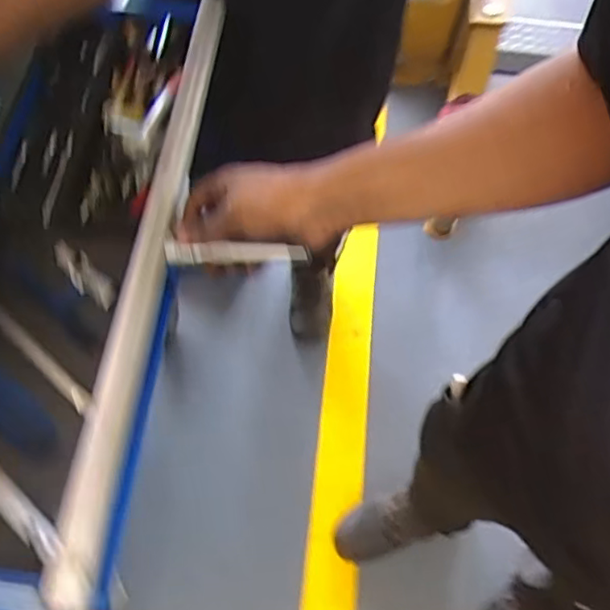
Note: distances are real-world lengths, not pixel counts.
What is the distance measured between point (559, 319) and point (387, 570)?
2.961 ft

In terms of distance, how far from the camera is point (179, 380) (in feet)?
4.352

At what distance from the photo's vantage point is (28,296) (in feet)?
1.640

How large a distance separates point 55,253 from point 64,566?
0.270 metres

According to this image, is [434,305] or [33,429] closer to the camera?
[33,429]

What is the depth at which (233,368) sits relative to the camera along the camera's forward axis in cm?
138.5

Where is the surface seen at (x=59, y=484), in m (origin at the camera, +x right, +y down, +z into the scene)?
(-0.186, 0.136, 0.433)

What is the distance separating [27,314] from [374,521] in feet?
3.057

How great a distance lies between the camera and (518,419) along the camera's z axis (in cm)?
49.8

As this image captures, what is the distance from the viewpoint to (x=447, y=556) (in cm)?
119.1

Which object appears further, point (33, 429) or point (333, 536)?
point (333, 536)

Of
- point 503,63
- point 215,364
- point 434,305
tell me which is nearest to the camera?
point 215,364

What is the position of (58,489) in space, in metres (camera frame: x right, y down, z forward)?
(-0.186, 0.139, 0.432)

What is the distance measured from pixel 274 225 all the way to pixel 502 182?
174 millimetres

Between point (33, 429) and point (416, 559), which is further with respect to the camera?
point (416, 559)

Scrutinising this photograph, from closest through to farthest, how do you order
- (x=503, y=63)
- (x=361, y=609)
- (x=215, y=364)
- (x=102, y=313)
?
(x=102, y=313)
(x=361, y=609)
(x=215, y=364)
(x=503, y=63)

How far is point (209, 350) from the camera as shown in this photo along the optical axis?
4.417 ft

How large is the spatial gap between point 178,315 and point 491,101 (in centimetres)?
96.5

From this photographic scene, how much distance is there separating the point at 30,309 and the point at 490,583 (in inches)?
41.47

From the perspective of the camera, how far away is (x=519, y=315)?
1585mm

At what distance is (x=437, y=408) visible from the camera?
69.5 centimetres

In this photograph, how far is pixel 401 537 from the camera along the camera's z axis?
1.197 meters

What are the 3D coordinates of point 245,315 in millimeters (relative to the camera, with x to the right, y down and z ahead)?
(-141, 25, 1360)
